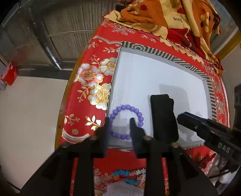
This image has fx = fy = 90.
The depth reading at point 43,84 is 98.1 cm.
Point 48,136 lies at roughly 81.5 cm from the camera.
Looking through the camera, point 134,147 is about 7.8 cm away.
